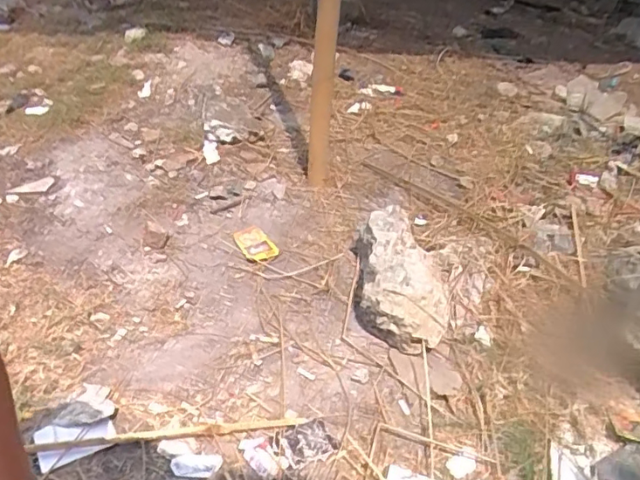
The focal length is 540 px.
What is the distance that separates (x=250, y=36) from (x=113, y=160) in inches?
29.44

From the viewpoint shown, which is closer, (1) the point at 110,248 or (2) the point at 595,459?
(2) the point at 595,459

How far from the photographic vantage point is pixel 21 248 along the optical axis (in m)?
1.072

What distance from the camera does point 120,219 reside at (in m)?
1.188

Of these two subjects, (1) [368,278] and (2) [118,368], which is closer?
(2) [118,368]

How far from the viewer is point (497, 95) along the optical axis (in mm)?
1731

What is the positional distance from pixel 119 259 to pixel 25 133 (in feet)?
1.749

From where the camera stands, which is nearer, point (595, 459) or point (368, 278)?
point (595, 459)

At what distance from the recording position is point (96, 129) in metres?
1.391

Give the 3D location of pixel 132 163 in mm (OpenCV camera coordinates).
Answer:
(-450, -183, 1298)

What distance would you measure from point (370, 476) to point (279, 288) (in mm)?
410

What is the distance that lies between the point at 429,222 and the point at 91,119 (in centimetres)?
90.7

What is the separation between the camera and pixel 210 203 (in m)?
1.234

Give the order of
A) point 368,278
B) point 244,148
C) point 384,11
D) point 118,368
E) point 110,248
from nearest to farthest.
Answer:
1. point 118,368
2. point 368,278
3. point 110,248
4. point 244,148
5. point 384,11

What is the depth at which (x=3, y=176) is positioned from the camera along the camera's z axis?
124.2 centimetres

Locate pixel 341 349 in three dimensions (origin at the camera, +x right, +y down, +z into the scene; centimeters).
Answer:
(3.9, 19.7, 97.5)

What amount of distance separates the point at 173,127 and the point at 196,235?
16.77 inches

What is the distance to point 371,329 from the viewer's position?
989 millimetres

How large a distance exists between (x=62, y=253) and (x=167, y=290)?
0.232m

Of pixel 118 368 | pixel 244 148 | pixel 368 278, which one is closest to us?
pixel 118 368

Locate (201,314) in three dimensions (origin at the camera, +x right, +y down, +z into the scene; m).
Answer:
(-0.222, 0.139, 1.011)

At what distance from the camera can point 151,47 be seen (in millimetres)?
1679

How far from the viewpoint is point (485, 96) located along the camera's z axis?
5.804 feet
